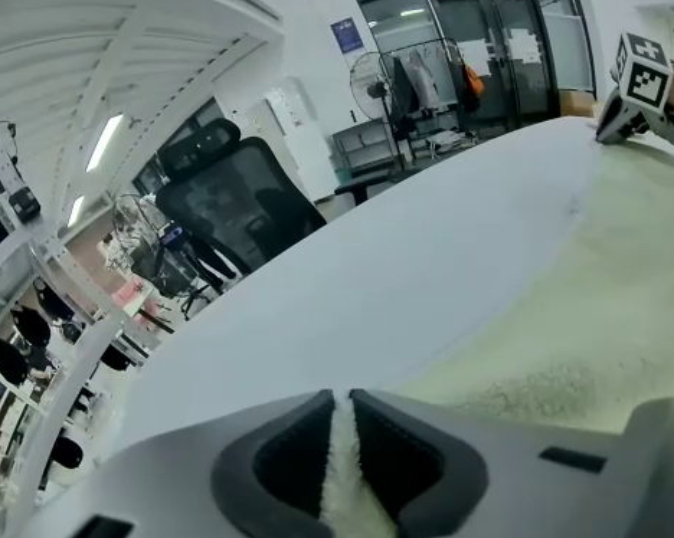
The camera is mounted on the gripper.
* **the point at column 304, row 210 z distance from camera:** 36 inches
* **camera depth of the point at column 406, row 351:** 5 inches
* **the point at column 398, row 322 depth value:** 5 inches
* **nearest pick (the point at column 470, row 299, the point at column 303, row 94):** the point at column 470, row 299
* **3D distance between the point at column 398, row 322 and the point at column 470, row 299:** 2 inches
